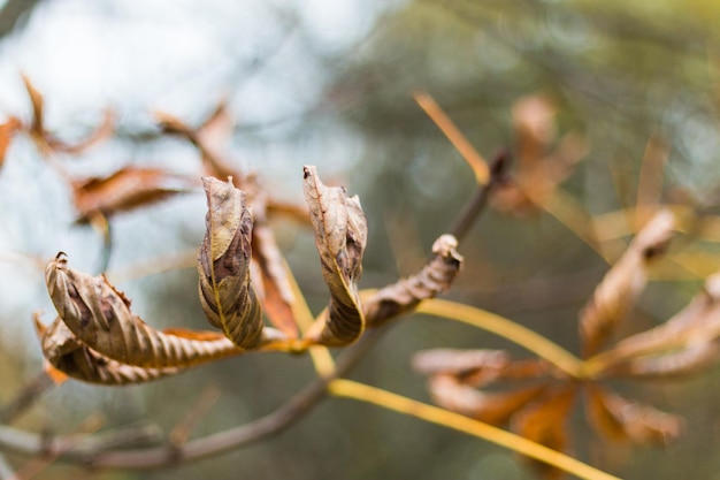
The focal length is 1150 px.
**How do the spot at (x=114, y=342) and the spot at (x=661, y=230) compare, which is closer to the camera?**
the spot at (x=114, y=342)

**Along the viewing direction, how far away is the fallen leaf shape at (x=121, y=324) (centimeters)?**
approx. 37.2 cm

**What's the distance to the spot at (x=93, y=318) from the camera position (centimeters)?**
approx. 36.6 cm

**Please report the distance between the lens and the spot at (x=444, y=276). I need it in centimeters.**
approx. 40.1 cm

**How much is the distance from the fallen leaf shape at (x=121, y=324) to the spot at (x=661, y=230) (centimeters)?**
approx. 29.2 cm

